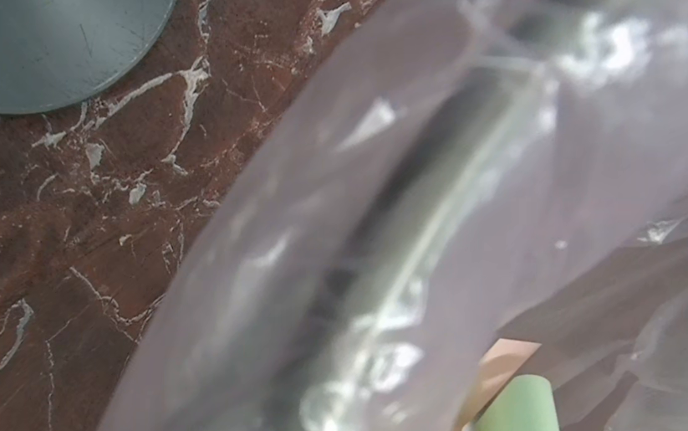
Relative to the camera, the surface at [120, 160] sits at a depth of 310 mm.
Going straight from the surface at [193, 43] to the surface at [324, 7] covers 85 mm.
The camera sees the surface at [193, 43] at a depth of 342 mm.
The direct distance between the surface at [245, 34] and the surface at [53, 318] works out to 194 mm.
The 3D distance between the surface at [120, 160] and the surface at [204, 171] comes to 49 mm.
